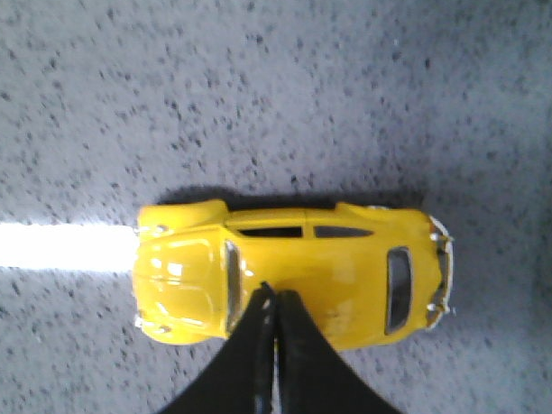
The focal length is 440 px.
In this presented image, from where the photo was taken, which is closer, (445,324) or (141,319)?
(141,319)

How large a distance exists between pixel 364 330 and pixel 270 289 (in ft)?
0.115

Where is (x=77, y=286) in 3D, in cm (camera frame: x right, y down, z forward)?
(-7.2, 2.9, 16.3)

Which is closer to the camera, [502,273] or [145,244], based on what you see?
[145,244]

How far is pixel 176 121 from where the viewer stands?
155 millimetres

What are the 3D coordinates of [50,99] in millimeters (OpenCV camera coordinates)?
(-78, -37, 154)

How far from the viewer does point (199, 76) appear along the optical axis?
0.152 meters

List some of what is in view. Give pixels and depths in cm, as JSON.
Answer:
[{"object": "yellow beetle", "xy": [349, 269], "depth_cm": 12.8}]

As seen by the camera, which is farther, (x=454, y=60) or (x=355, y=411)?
(x=454, y=60)

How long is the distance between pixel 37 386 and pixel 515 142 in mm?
195

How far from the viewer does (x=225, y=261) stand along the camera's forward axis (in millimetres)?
131

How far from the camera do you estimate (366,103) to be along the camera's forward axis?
0.501 feet

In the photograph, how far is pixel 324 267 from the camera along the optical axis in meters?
0.127

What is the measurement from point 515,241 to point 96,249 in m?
0.151

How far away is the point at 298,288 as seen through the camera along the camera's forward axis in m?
0.127

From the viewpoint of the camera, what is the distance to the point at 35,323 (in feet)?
0.542

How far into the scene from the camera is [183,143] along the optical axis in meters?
0.156
